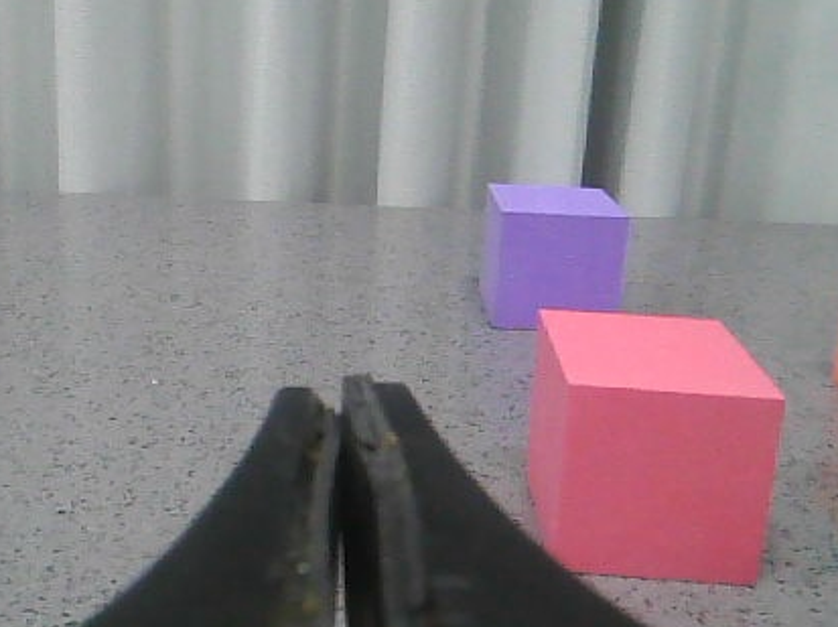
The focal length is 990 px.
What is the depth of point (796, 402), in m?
0.423
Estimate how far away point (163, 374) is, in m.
0.425
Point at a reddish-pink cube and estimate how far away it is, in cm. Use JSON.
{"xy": [656, 412], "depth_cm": 28.3}
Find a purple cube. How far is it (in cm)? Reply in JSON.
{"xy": [552, 238], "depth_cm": 47.7}
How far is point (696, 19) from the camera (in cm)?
69.7
